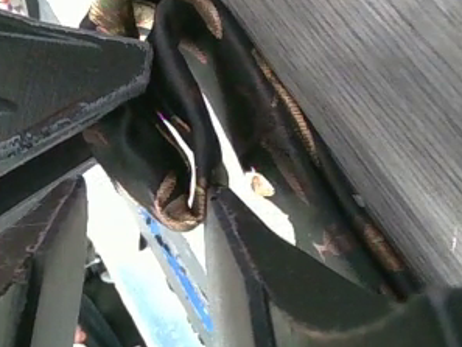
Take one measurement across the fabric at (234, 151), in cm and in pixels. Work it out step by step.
Physical size ≈ 4.6 cm
Edges: (151, 211), (298, 106)
Size in the image = √((298 − 151)² + (211 − 106)²) = 181 px
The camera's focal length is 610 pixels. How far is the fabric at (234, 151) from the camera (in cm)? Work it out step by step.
Depth = focal length × physical size / size in the image = 610 × 4.6 / 181 = 15.5 cm
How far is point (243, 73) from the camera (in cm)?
15.6
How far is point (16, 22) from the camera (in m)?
0.150
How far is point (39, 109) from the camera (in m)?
0.142
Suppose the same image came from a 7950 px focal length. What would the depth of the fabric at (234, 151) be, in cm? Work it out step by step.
Depth = focal length × physical size / size in the image = 7950 × 4.6 / 181 = 202.0 cm
